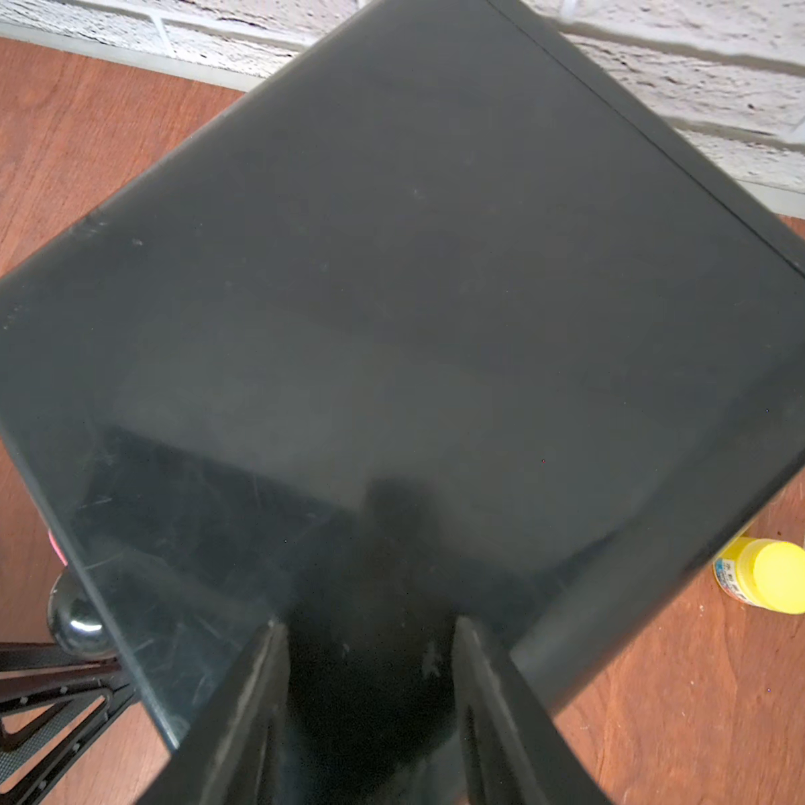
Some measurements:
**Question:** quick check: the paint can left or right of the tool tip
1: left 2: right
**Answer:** 2

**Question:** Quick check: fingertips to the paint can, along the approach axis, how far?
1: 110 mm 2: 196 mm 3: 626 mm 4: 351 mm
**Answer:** 1

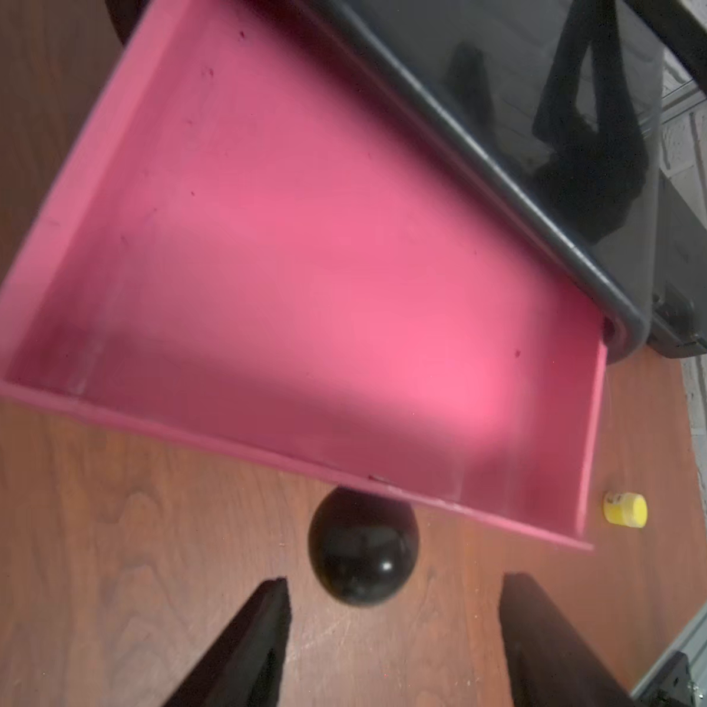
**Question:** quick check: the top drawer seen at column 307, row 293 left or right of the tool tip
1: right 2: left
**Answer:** 2

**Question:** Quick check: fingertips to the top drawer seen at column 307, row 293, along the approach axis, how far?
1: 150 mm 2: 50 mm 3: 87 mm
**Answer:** 2

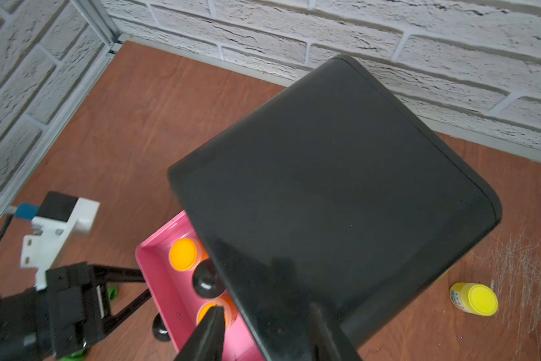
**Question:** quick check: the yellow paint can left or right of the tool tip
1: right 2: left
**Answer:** 1

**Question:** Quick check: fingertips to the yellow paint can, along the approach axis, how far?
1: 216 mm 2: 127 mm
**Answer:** 2

